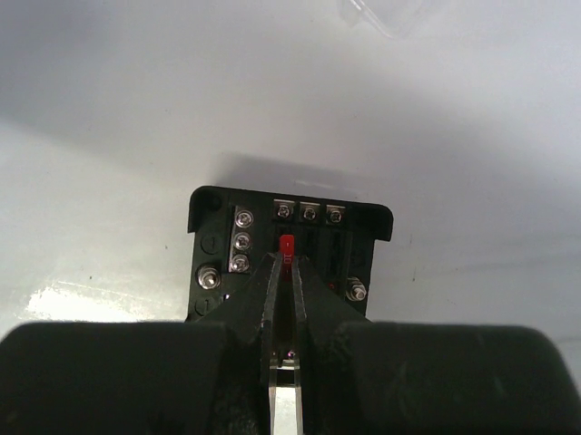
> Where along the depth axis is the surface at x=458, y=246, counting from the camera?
19.3 cm
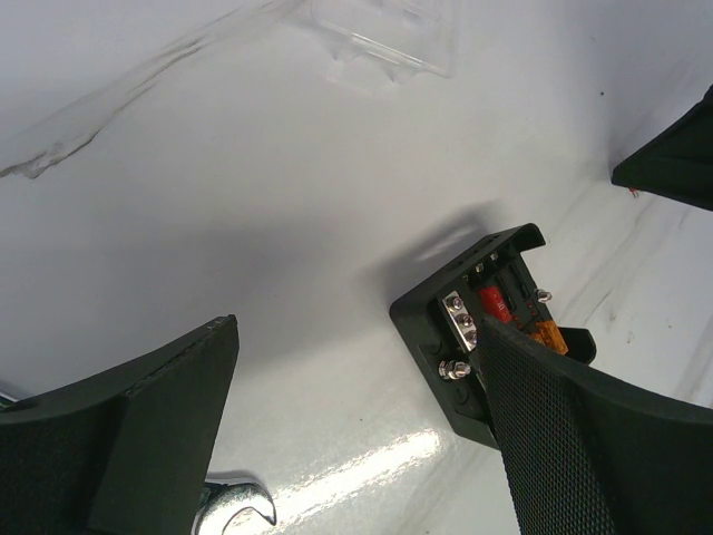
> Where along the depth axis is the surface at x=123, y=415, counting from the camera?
7.9 cm
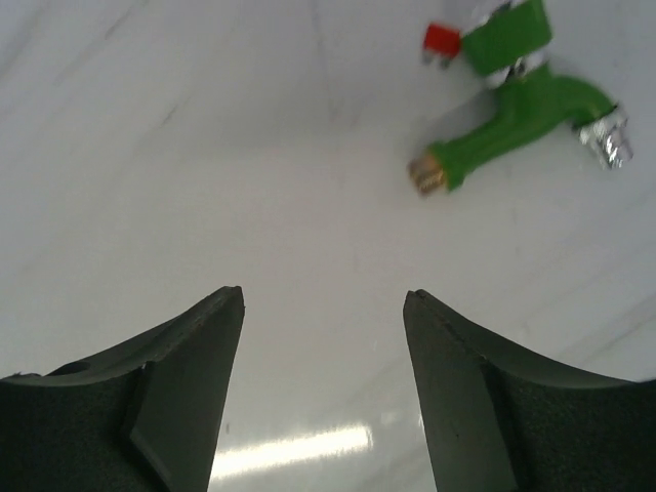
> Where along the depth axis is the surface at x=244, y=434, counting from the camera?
24.3 cm
